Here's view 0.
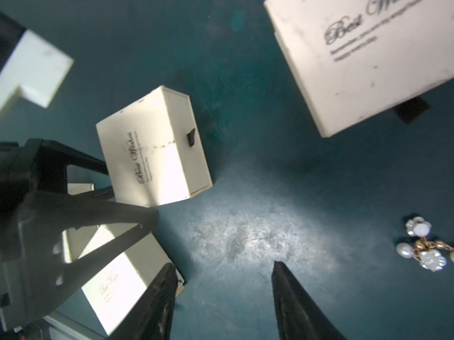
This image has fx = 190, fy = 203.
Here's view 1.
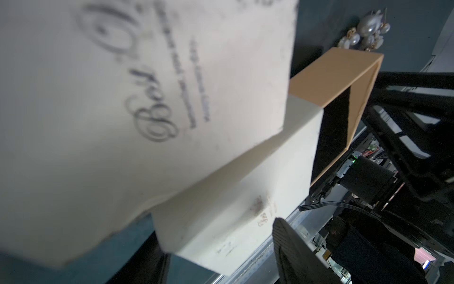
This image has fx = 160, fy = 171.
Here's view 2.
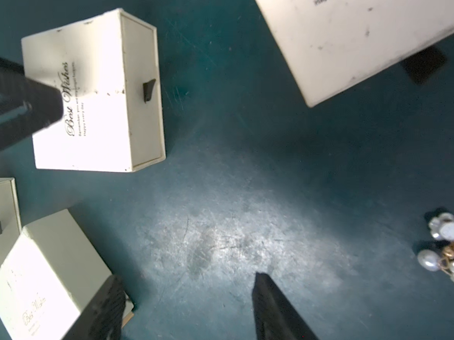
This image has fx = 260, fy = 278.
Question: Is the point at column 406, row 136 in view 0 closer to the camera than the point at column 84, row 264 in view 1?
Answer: No

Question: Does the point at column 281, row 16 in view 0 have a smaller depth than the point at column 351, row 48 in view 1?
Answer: Yes

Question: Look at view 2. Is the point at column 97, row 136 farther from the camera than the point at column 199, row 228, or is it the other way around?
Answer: The point at column 199, row 228

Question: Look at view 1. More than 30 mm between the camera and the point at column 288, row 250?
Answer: Yes

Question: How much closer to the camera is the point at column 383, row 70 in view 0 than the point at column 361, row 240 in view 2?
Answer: 54 mm

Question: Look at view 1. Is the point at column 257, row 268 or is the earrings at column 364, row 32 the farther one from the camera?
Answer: The point at column 257, row 268

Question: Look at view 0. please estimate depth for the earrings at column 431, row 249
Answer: Approximately 123 mm

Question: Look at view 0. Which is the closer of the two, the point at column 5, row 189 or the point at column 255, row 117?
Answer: The point at column 5, row 189

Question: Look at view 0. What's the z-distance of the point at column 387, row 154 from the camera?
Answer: Approximately 126 mm

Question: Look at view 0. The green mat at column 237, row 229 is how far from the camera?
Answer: Approximately 167 mm

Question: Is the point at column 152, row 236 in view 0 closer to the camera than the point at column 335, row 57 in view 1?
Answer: No

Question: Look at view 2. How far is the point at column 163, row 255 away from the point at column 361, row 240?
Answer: Approximately 115 mm

